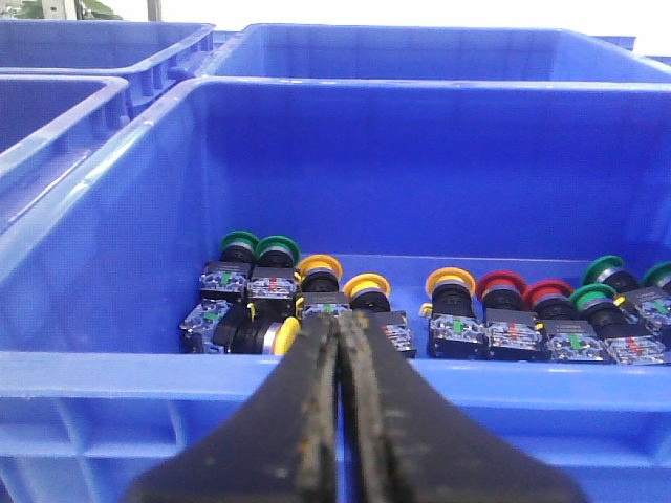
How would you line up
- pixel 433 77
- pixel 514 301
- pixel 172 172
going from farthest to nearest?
pixel 433 77 → pixel 514 301 → pixel 172 172

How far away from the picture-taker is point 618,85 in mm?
415

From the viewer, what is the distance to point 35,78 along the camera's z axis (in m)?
0.400

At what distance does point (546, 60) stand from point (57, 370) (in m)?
0.722

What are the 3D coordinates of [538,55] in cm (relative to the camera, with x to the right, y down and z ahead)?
(27.3, -23.4, 70.1)

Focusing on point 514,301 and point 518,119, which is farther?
point 518,119

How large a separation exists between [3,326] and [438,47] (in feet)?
2.112

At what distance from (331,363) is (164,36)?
68.2cm

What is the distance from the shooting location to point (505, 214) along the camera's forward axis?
45.4 centimetres

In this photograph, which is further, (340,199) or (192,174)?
(340,199)

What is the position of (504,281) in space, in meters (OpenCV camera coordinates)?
(0.130, 0.041, 0.397)

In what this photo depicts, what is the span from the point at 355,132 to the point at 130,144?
0.631 feet

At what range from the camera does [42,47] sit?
68.9cm

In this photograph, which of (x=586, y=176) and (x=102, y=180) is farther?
(x=586, y=176)

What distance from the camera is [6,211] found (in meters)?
0.250

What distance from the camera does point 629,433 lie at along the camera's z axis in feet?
0.489

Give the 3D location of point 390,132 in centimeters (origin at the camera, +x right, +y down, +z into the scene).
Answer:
(4.4, -7.8, 41.9)

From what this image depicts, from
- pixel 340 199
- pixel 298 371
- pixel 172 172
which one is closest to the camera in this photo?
pixel 298 371

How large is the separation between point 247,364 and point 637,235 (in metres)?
0.432

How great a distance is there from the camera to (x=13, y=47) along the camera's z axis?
27.08 inches

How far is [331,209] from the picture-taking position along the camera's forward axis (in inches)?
17.83

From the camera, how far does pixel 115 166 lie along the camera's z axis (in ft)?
0.845

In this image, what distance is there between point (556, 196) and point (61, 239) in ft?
1.257
